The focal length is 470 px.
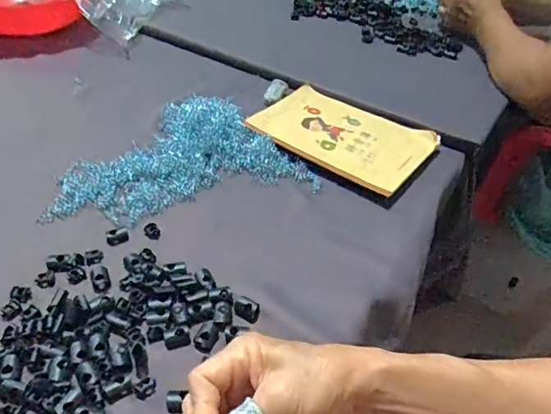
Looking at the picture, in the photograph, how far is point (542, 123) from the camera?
679 mm

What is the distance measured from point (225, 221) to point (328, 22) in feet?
1.964

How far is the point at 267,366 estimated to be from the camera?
0.955 ft

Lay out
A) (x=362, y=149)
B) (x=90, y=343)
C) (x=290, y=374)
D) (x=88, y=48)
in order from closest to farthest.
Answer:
(x=290, y=374) < (x=90, y=343) < (x=362, y=149) < (x=88, y=48)

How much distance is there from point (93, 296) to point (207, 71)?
1.510 ft

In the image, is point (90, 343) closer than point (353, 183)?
Yes

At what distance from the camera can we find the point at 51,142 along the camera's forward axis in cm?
66.7

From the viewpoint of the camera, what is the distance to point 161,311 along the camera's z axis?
38.8 centimetres

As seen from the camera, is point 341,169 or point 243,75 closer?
point 341,169

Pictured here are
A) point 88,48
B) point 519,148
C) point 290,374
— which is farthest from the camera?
point 88,48

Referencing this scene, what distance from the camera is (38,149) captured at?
0.659 metres

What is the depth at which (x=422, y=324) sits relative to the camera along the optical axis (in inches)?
35.91

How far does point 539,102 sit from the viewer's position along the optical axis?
2.187 ft

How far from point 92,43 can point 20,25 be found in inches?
4.52

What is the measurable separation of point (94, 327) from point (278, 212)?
213 millimetres

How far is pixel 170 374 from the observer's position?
13.73 inches

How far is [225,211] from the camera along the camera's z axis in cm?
49.2

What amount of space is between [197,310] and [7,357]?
14.4cm

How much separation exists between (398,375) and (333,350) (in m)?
0.044

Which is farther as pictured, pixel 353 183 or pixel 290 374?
pixel 353 183

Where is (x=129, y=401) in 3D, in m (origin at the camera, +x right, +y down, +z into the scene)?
(-0.104, 0.138, 0.333)

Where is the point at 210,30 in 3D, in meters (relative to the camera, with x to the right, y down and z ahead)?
(-0.201, -0.541, 1.439)

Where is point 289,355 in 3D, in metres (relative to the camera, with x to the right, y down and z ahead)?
(0.009, 0.093, 0.295)
